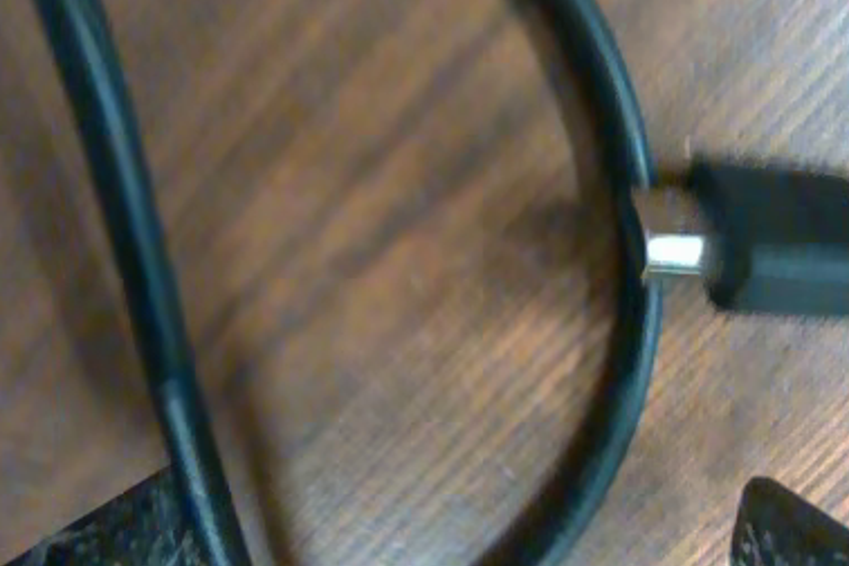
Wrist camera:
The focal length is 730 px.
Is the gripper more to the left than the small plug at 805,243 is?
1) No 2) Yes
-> 2
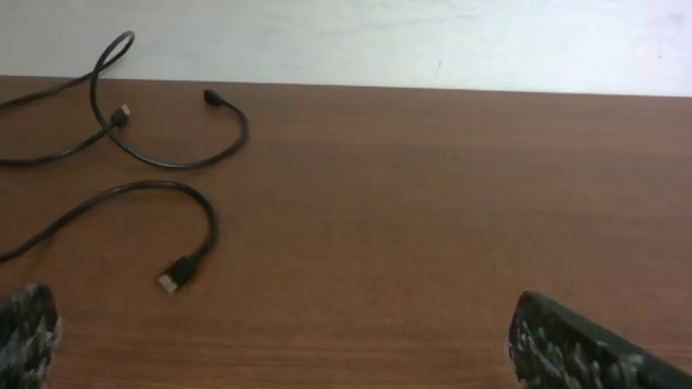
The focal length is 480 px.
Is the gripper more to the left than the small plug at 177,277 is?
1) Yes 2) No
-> 2
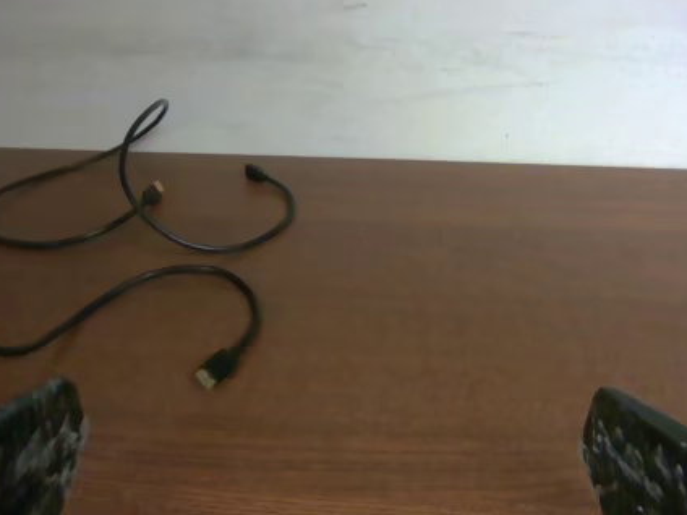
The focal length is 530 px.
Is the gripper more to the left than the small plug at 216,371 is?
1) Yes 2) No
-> 2
